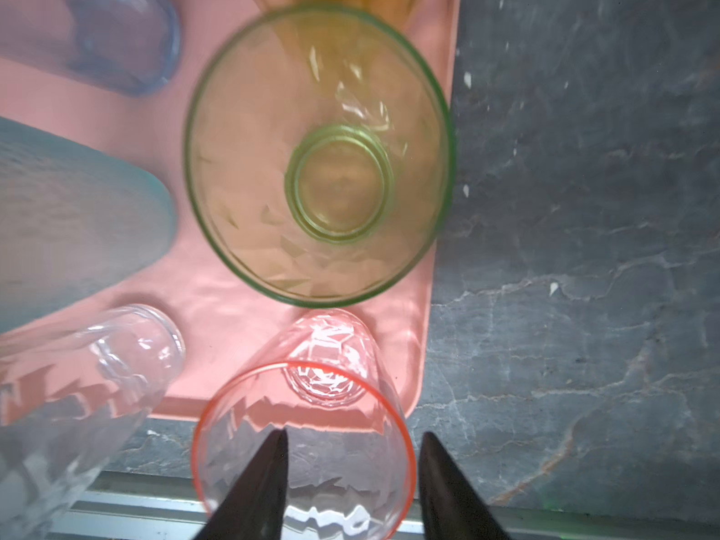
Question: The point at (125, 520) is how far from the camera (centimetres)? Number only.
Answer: 22.2

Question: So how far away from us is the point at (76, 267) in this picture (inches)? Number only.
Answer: 4.6

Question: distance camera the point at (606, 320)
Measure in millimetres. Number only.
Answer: 197

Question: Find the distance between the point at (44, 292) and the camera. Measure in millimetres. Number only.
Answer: 106

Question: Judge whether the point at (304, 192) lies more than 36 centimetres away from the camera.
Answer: No

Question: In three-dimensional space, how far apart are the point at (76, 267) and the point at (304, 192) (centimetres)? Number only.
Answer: 11.0

